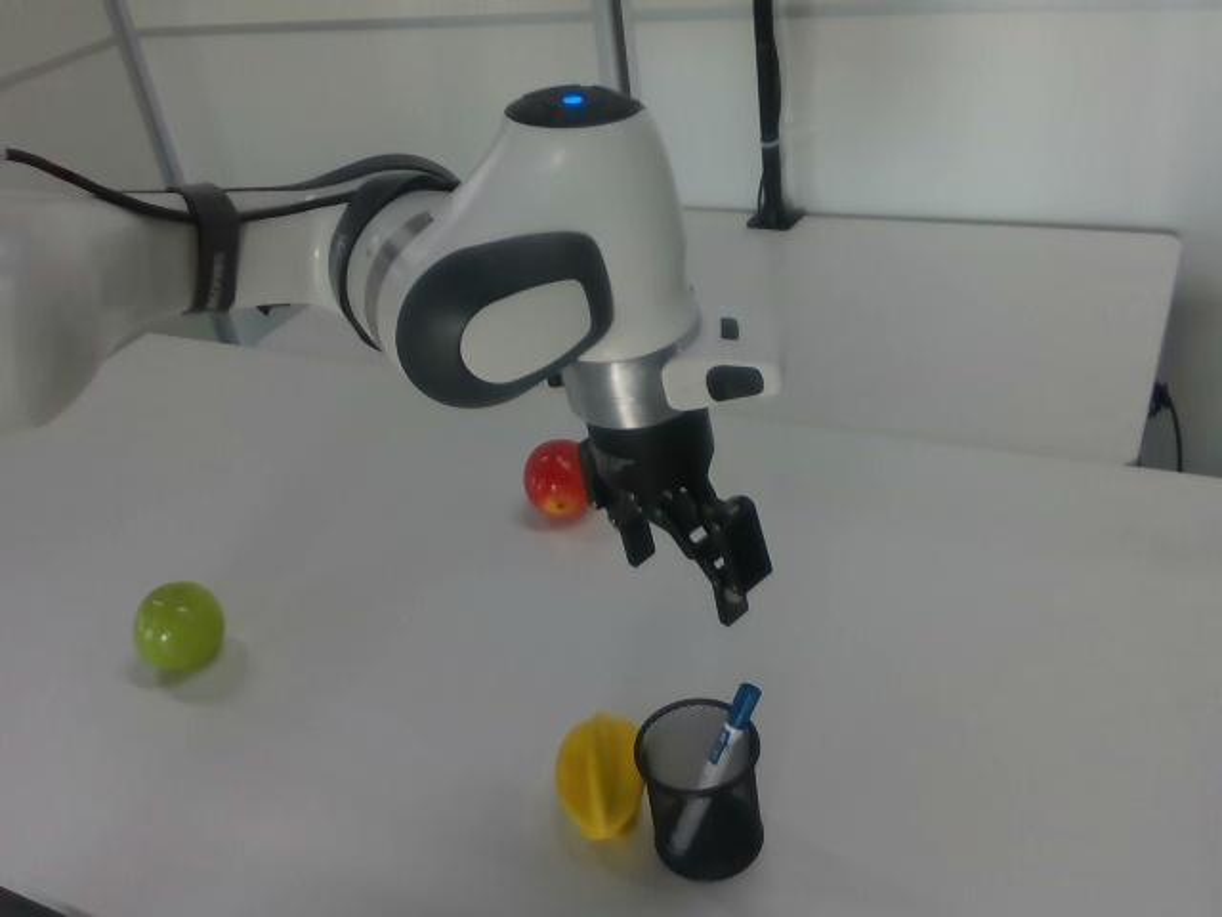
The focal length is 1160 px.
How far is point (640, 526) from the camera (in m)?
0.806
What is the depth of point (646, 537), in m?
0.815
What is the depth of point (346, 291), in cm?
61.1
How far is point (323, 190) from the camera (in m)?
0.631
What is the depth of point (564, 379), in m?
0.663
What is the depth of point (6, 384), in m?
0.459
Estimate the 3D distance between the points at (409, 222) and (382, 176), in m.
0.068
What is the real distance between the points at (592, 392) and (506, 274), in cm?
11.4
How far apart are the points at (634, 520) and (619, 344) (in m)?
0.206
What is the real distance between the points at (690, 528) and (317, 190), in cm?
29.6
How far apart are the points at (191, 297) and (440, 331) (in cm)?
14.5
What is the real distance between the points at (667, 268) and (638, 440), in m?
0.108
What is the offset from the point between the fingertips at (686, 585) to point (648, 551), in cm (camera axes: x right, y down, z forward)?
-2.5, -2.1, 3.0
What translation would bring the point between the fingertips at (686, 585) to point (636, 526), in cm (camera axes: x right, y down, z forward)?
-3.4, -4.0, 1.2
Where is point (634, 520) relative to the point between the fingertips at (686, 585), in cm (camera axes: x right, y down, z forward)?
-3.5, -4.4, 0.8
